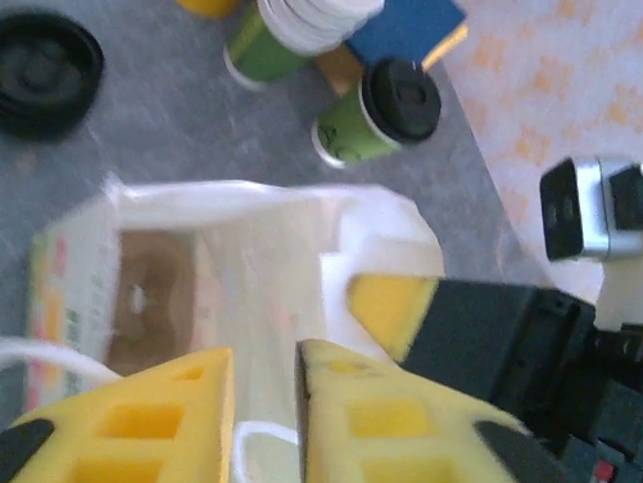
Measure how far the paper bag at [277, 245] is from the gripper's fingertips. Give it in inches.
5.2 inches.

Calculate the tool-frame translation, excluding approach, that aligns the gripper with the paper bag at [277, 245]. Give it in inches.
0.2 inches right, then 2.0 inches down.

